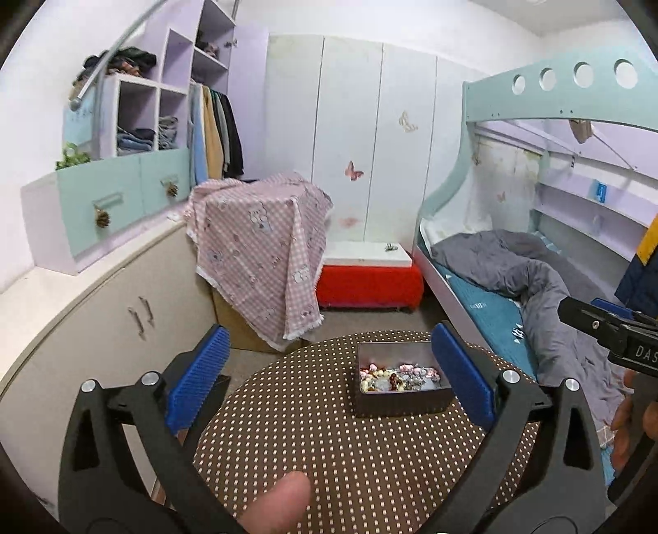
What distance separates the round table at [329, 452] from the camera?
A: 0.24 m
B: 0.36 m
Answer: A
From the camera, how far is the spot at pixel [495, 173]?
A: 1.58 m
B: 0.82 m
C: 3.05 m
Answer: A
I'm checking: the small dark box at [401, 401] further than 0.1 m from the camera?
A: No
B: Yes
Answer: B
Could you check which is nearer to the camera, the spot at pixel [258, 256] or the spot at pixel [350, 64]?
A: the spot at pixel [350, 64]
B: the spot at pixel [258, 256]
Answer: B
